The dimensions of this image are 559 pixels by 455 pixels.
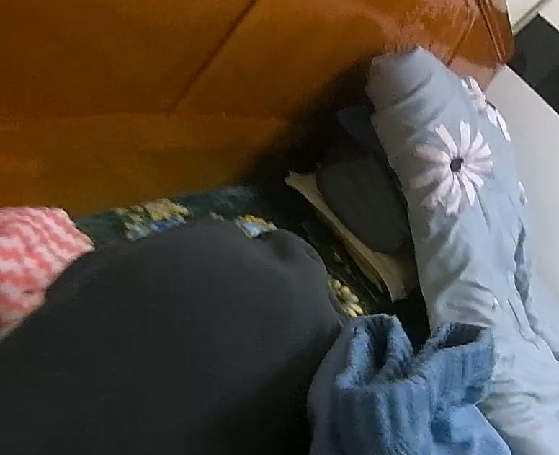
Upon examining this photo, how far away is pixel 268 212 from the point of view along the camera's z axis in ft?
2.191

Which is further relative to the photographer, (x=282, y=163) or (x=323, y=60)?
(x=282, y=163)

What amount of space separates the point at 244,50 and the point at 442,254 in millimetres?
362

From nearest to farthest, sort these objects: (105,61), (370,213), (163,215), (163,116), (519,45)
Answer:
(105,61) → (163,116) → (163,215) → (370,213) → (519,45)

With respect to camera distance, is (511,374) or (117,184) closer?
(117,184)

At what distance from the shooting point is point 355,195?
0.670 meters

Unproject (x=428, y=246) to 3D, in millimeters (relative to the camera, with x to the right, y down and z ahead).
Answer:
(199, 21, 576)

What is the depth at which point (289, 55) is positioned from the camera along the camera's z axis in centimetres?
50.3

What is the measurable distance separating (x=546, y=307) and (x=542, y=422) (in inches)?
22.96

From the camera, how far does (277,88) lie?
544mm

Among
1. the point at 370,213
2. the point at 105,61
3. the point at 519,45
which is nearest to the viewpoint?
the point at 105,61

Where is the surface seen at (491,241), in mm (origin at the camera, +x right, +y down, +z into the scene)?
(317, 10, 618)

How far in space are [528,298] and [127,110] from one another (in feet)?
2.834

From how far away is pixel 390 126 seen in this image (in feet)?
1.894

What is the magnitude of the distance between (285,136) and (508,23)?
90.4 cm

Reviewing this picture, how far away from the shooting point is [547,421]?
1.928ft

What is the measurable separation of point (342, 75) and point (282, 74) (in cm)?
13.5

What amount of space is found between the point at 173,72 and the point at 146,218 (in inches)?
7.39

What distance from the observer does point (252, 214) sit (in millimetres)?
640

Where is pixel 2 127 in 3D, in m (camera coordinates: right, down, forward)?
(-0.209, -0.089, 0.285)

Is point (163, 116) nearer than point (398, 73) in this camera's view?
Yes

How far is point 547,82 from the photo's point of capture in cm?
151.8

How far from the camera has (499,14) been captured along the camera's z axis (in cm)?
97.2
